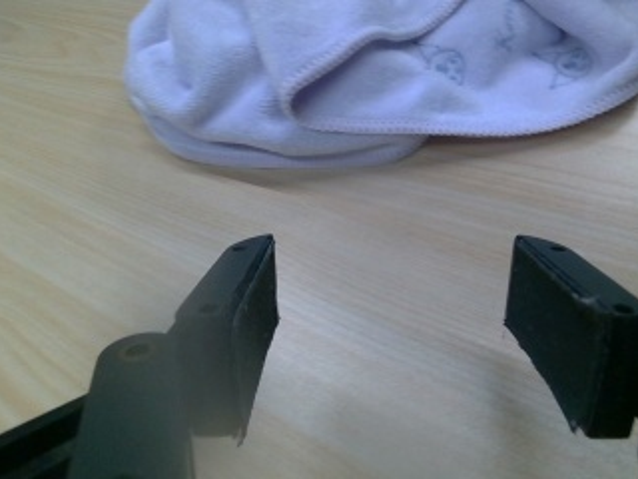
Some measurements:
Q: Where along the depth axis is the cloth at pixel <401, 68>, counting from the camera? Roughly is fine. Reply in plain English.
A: The cloth at pixel <401, 68> is at a depth of 0.18 m.
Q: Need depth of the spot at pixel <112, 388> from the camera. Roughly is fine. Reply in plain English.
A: The distance from the camera to the spot at pixel <112, 388> comes out to 0.06 m.
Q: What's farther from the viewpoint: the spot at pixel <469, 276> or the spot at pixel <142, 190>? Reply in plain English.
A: Between the spot at pixel <469, 276> and the spot at pixel <142, 190>, the greater distance from the camera belongs to the spot at pixel <142, 190>.
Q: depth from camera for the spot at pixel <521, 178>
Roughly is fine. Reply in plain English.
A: The distance from the camera to the spot at pixel <521, 178> is 0.16 m.
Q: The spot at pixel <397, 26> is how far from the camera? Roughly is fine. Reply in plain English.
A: The depth of the spot at pixel <397, 26> is 0.18 m.
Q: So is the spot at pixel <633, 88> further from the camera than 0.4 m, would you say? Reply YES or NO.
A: NO.
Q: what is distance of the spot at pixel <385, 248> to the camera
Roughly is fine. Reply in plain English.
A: The spot at pixel <385, 248> is at a depth of 0.16 m.
